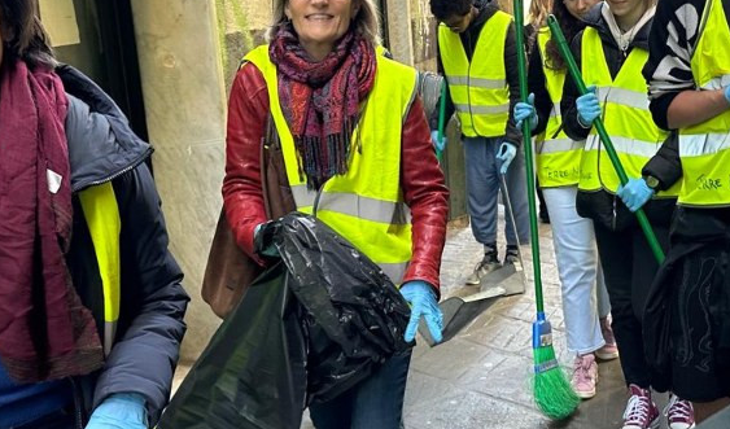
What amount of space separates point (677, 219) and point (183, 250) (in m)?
2.80

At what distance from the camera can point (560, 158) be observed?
3.99 metres

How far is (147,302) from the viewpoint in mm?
2066

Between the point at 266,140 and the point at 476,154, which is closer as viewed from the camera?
the point at 266,140

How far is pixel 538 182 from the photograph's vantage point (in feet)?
14.6

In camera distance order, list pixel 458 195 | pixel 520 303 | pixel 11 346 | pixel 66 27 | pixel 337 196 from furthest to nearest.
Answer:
pixel 458 195
pixel 520 303
pixel 66 27
pixel 337 196
pixel 11 346

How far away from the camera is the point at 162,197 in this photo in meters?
4.73

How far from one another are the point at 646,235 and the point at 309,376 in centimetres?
139

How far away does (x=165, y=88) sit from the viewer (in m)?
4.65

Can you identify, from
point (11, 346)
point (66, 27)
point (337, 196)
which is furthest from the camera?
point (66, 27)

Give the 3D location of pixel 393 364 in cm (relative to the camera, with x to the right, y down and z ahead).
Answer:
(8, 39, 250)

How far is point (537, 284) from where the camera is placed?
13.0 ft

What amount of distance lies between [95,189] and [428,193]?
3.18ft

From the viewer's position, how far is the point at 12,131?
1.81m

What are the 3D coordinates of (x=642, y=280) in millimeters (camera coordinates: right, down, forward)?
(995, 239, 3332)

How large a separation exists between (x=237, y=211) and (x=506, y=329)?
2.78m

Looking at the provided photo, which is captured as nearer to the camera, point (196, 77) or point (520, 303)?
point (196, 77)

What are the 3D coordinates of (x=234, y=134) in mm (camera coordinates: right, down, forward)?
(-345, -217, 2670)

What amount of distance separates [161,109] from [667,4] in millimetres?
2734

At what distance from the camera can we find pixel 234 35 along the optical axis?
502cm

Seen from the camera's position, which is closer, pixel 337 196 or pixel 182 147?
pixel 337 196

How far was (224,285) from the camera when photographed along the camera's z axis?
8.84ft

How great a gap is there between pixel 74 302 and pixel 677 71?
5.57 feet
